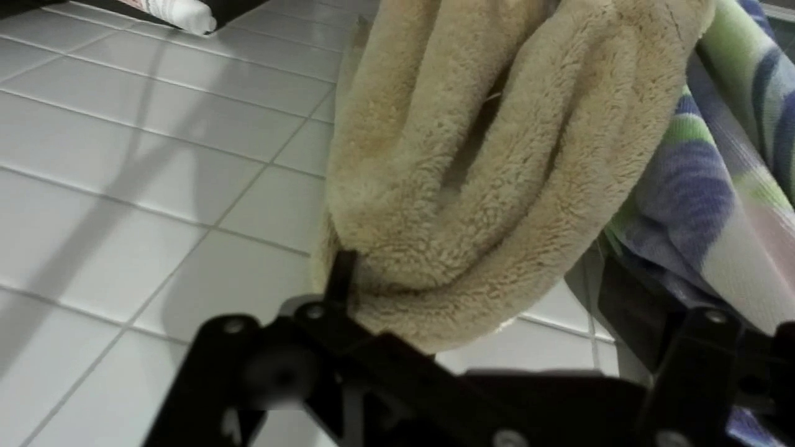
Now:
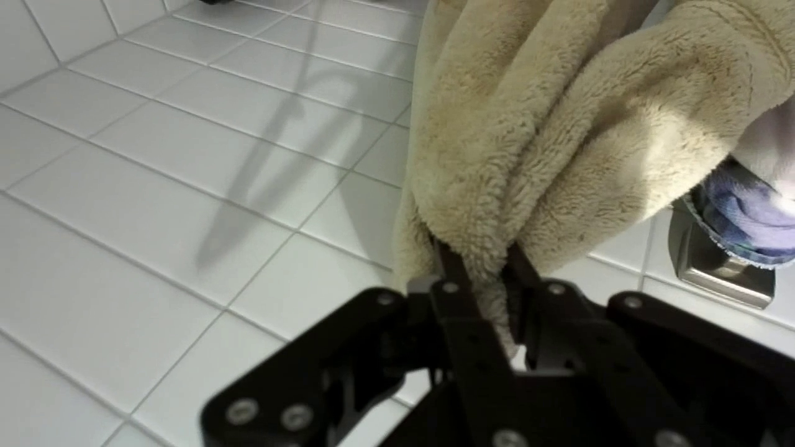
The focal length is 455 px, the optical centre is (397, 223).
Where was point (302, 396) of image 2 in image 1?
on the gripper
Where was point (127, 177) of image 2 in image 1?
out of view
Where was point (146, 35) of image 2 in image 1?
out of view
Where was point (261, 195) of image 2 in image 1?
out of view
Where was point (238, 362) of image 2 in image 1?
out of view
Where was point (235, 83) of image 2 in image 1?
out of view
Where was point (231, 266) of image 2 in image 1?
out of view
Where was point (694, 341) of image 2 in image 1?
on the gripper
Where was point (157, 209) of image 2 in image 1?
out of view
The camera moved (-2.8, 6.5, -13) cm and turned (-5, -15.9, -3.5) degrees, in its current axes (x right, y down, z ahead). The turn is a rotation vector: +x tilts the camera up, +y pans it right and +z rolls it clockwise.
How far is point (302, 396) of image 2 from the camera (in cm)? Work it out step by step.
In image 1: it moves with the camera, so can't triangulate
Depth: about 8.6 cm
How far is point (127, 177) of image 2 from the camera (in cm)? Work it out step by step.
In image 1: out of view, so can't triangulate
Depth: about 38.2 cm
